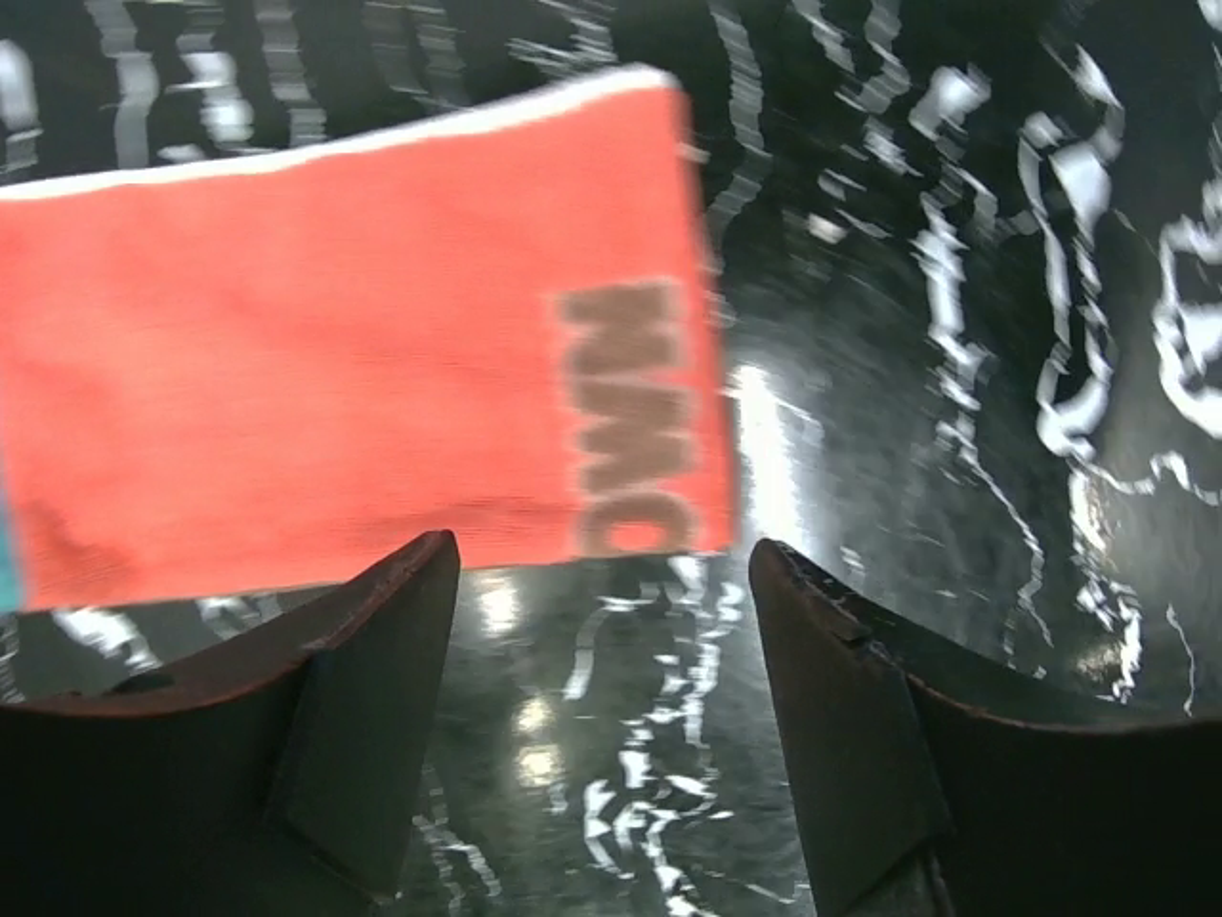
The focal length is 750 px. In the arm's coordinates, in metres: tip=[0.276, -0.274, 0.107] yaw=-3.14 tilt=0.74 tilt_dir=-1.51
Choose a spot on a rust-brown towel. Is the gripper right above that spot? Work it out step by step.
Rust-brown towel: at (367, 342)
Going straight down, the gripper lands at: (622, 494)
Error right in the image ~ -0.079 m
Error up in the image ~ 0.046 m
Image right, in the arm's axes = (cos(yaw), sin(yaw)) = (cos(-3.14), sin(-3.14)) = (-1.000, -0.002)
Image up, in the arm's axes = (-sin(yaw), cos(yaw)) = (0.002, -1.000)
Move = error right * image right + error up * image up = -0.079 * (-1.000, -0.002) + 0.046 * (0.002, -1.000) = (0.079, -0.046) m
Goal = tip + move = (0.276, -0.274) + (0.079, -0.046) = (0.355, -0.320) m
Distance to move = sqrt(0.079**2 + (-0.046)**2) = 0.091 m
Lined up (within 0.02 m)? 0.091 >= 0.02, so no
